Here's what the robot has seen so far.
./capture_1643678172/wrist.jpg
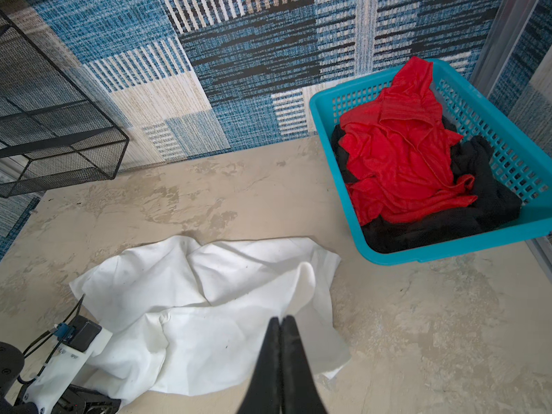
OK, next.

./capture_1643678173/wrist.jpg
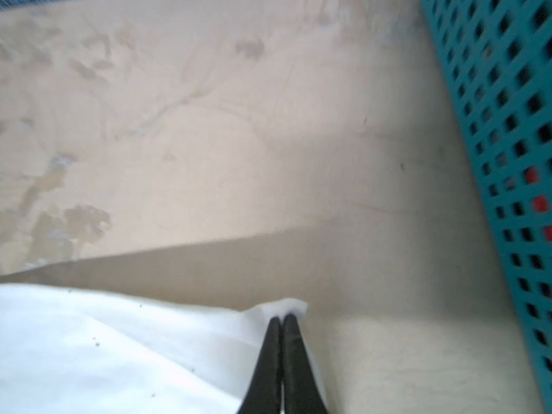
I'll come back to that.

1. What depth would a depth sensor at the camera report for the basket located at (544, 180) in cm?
8.1cm
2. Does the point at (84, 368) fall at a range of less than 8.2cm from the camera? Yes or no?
no
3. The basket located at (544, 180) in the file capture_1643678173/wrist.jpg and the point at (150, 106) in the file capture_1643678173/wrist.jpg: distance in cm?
22.0cm
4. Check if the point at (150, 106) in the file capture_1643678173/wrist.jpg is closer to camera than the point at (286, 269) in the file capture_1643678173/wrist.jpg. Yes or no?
no
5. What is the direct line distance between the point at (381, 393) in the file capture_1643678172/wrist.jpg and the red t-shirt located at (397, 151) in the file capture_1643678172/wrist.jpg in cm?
32.1cm
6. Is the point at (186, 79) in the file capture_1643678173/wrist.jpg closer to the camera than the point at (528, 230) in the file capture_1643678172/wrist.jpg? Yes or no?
yes
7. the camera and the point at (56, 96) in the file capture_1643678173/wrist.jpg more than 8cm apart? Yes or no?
yes
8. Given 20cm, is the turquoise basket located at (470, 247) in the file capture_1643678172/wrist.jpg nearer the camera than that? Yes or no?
no
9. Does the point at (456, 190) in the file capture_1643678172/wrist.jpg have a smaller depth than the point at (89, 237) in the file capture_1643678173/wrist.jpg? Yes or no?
no
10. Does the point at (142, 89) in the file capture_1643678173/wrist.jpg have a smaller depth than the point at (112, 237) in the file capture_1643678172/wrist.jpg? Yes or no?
yes
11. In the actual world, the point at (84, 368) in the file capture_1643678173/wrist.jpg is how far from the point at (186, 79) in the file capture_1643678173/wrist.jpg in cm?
19.1cm
